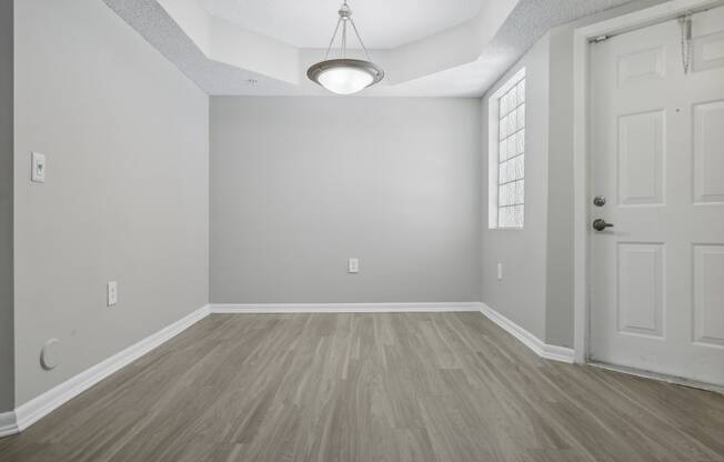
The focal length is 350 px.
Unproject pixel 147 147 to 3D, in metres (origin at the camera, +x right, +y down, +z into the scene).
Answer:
(-1.51, -0.59, 2.46)

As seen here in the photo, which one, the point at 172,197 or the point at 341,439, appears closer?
the point at 341,439

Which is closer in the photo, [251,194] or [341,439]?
[341,439]

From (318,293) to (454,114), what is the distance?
2285mm

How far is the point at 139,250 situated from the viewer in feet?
7.73

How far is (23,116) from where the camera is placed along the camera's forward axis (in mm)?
1508

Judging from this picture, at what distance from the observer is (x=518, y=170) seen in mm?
2973

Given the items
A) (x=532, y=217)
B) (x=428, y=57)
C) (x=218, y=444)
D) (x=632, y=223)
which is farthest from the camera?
(x=428, y=57)

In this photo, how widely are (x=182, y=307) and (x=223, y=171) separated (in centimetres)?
136

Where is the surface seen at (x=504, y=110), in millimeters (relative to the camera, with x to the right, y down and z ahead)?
(1322, -1116, 3242)

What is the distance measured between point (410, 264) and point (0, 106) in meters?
3.02

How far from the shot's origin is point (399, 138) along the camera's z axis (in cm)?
355

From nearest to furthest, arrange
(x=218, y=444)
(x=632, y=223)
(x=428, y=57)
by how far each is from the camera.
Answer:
(x=218, y=444) → (x=632, y=223) → (x=428, y=57)

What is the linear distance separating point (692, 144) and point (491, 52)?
55.5 inches

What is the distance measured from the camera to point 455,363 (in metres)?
2.18

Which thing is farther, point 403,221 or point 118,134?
point 403,221

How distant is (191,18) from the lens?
2.45 m

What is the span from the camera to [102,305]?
6.61ft

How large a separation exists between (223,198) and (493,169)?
267 cm

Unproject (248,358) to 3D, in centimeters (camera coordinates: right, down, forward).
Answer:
(-75, 83, 229)

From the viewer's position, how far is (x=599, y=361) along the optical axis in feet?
7.18

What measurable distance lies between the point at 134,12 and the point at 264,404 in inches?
93.3

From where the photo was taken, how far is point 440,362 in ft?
7.23
